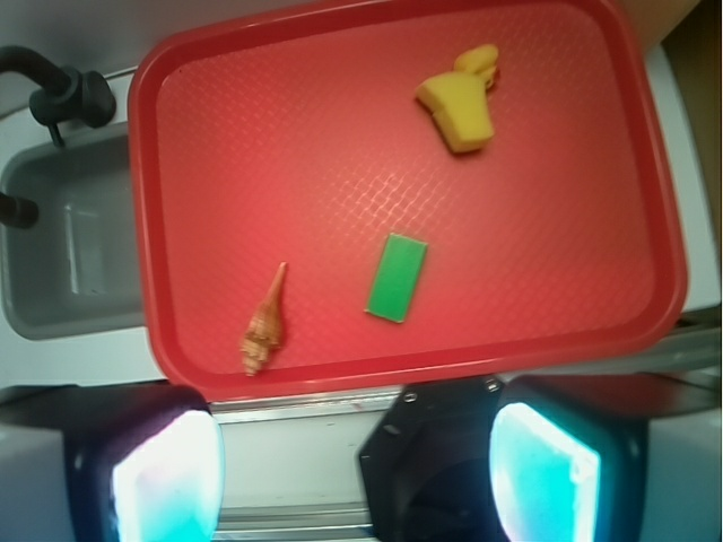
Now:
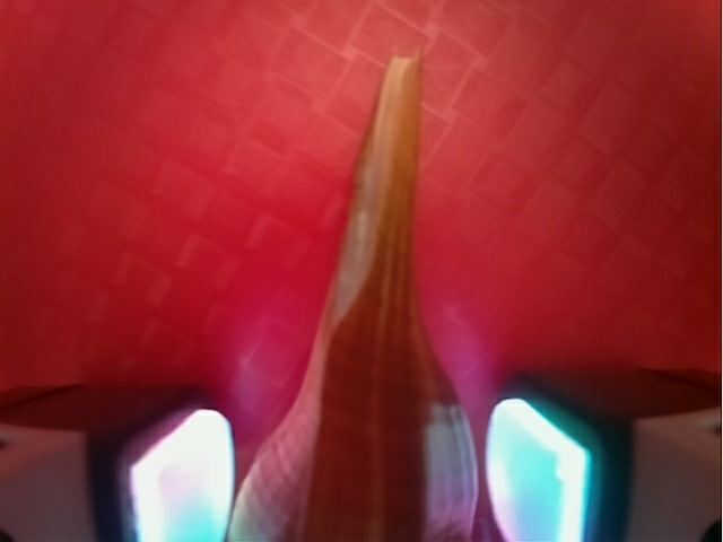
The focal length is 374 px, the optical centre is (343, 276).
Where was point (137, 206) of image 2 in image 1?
[230, 279]
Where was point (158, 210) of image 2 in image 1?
[234, 281]
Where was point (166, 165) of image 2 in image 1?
[237, 272]
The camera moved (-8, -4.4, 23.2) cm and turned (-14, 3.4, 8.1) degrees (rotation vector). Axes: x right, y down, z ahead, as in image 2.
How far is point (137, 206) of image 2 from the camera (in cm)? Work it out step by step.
Same point in image 1: (230, 279)
Lens distortion: small
With the camera's turn undone = (230, 279) rotated by (14, -3.4, -8.1) degrees = (197, 204)
Parallax in x = 197 − 137 = 60 px
Pixels from centre = 197 − 343 = -146 px
Depth = (focal length × move right − pixels from centre × move ahead) / parallax = (374 × (-8) − (-146) × 23.2) / 60 = (-2992 − (-3387.2)) / 60 = 395.2 / 60 = 6.6 cm
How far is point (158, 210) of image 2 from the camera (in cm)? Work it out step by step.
Same point in image 1: (234, 281)
Lens distortion: small
With the camera's turn undone = (234, 281) rotated by (14, -3.4, -8.1) degrees = (202, 205)
Parallax in x = 202 − 158 = 44 px
Pixels from centre = 202 − 343 = -141 px
Depth = (focal length × move right − pixels from centre × move ahead) / parallax = (374 × (-8) − (-141) × 23.2) / 44 = (-2992 − (-3271.2)) / 44 = 279.2 / 44 = 6.3 cm
